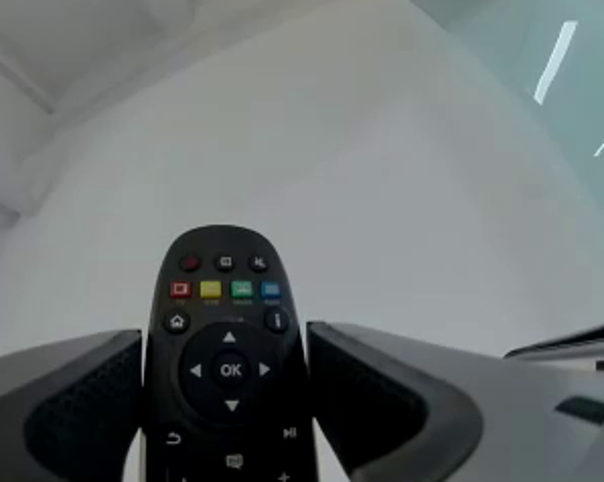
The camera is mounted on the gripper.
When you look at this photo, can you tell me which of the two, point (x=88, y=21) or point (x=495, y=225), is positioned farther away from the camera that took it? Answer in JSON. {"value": "point (x=88, y=21)"}
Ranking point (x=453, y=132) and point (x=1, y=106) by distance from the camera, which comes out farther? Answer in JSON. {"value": "point (x=1, y=106)"}
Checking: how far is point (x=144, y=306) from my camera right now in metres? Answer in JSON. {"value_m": 0.843}
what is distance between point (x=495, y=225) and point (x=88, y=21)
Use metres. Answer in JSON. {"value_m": 2.394}
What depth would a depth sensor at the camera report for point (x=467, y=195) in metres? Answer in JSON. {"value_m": 0.771}
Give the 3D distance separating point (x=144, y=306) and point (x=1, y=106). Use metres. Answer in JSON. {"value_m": 1.752}
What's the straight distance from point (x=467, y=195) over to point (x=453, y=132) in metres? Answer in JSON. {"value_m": 0.197}
